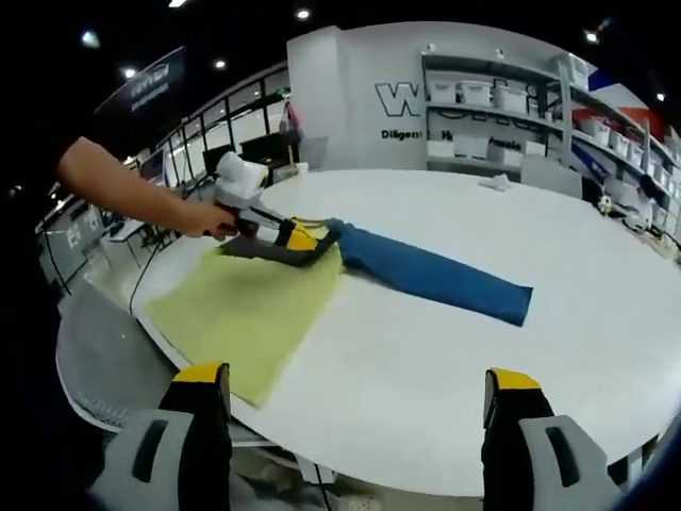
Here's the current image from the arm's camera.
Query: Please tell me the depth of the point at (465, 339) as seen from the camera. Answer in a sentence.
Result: The distance between the lens and the point at (465, 339) is 0.23 m.
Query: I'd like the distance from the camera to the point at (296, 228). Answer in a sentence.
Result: From the viewpoint of this photo, the point at (296, 228) is 0.33 m away.
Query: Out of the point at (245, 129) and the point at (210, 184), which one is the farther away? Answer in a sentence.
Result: Of the point at (245, 129) and the point at (210, 184), the camera is farther from the point at (245, 129).
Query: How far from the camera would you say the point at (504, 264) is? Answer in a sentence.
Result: In camera coordinates, the point at (504, 264) has a depth of 0.33 m.
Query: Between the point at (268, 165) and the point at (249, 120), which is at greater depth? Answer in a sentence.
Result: From the camera's viewpoint, the farther of the point at (268, 165) and the point at (249, 120) is the point at (249, 120).
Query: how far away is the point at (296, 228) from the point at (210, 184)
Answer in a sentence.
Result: The 3D distance between the point at (210, 184) and the point at (296, 228) comes to 2.51 m.
